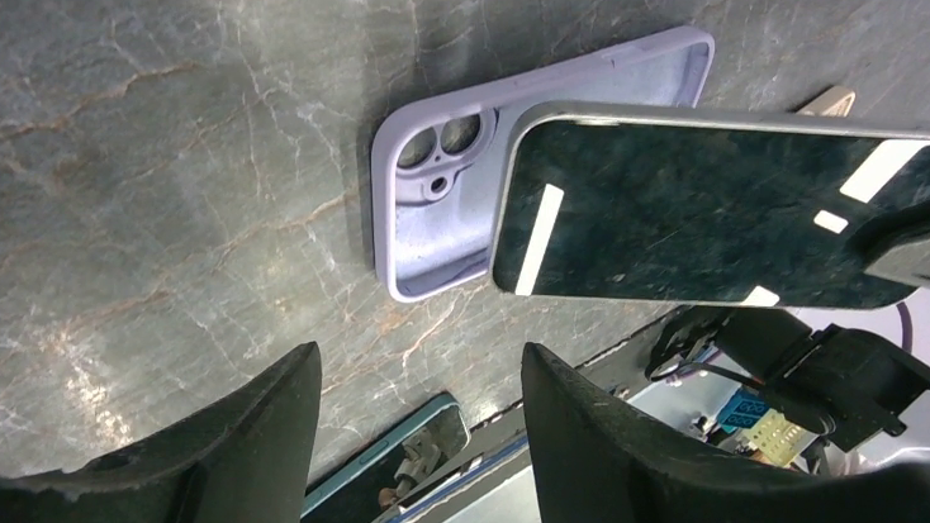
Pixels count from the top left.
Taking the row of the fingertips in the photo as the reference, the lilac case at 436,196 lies above it.
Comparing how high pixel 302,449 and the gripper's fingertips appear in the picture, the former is lower.
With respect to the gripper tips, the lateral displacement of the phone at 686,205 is 7.7 cm to the right.
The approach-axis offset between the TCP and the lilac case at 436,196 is 6.3 cm.
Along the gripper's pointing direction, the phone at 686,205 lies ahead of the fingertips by 3.7 cm.
